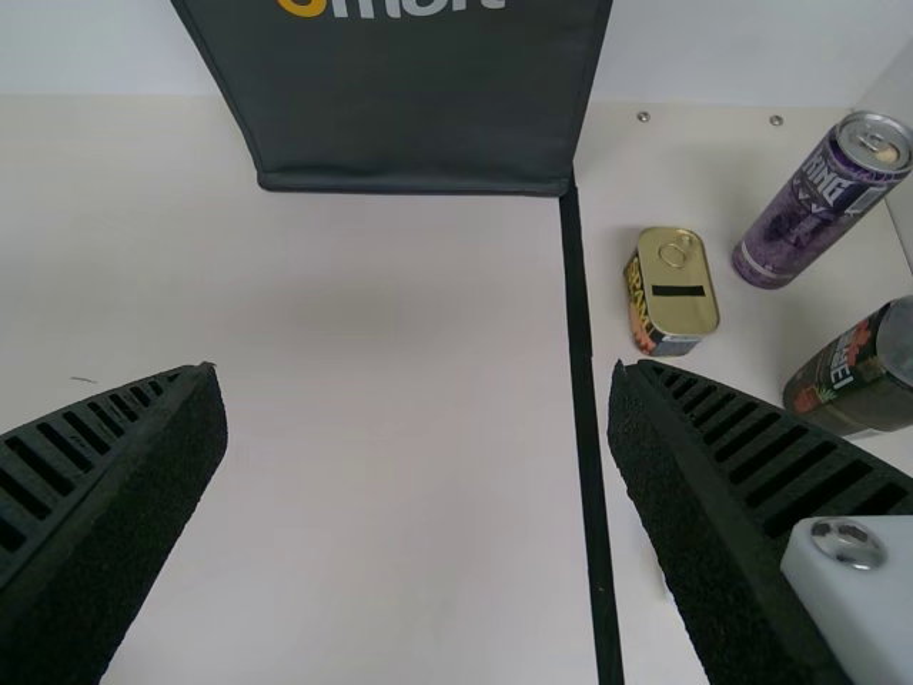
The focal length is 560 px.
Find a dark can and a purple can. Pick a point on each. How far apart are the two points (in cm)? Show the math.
Dark can: at (853, 388), depth ≈ 37.1 cm
Purple can: at (863, 156), depth ≈ 37.2 cm
Gap in the image plane ≈ 15.6 cm
Depth gap = 37.2 - 37.1 = 0.1 cm
Straight-line distance = √(gap in the image plane² + depth gap²) = √(15.6² + 0.1²) = 15.6 cm
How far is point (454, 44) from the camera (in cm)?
39.8
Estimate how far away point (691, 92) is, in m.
0.585
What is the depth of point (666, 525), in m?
0.086
